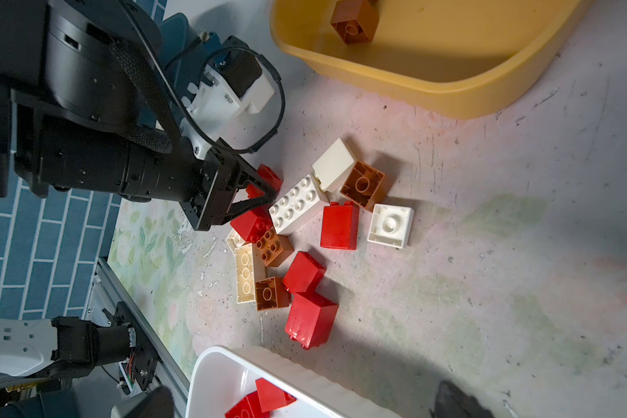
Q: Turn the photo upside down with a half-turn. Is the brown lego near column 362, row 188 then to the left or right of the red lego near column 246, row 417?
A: left
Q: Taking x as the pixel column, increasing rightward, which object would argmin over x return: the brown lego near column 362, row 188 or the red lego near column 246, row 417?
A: the red lego
